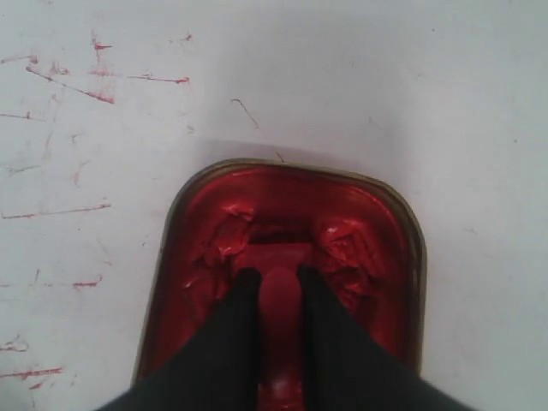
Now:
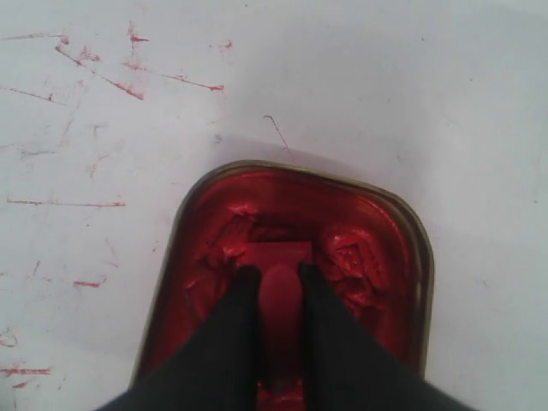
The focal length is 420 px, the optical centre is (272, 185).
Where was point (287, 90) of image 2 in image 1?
[251, 71]
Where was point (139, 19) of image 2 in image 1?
[101, 27]
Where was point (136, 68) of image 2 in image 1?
[103, 74]
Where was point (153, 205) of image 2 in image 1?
[137, 201]
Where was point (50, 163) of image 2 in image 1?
[36, 177]
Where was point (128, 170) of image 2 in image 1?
[109, 172]
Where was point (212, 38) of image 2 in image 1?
[172, 34]
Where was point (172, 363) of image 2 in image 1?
on the gripper
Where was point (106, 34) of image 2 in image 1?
[71, 47]
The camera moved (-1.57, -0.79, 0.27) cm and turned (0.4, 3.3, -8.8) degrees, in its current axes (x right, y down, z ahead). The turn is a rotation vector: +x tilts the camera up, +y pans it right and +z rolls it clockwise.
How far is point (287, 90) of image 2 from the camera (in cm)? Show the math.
In image 1: (251, 71)
Lens distortion: small
Corrected for the turn = (251, 71) rotated by (-0.4, -3.3, 8.8) degrees = (244, 70)
Shift in x = 244 - 287 = -43 px
Pixels from centre = 244 - 272 = -28 px
Depth = (focal length × move right - pixels from centre × move ahead) / shift = (420 × (-1.57) - (-28) × 0.27) / (-43) = (-659.4 - (-7.56)) / (-43) = -651.84 / (-43) = 15.2 cm
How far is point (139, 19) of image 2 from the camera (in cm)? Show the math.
In image 1: (101, 27)
Lens distortion: small
Corrected for the turn = (101, 27) rotated by (-0.4, -3.3, 8.8) degrees = (100, 0)
Shift in x = 100 - 139 = -39 px
Pixels from centre = 100 - 272 = -172 px
Depth = (focal length × move right - pixels from centre × move ahead) / shift = (420 × (-1.57) - (-172) × 0.27) / (-39) = (-659.4 - (-46.44)) / (-39) = -612.96 / (-39) = 15.7 cm
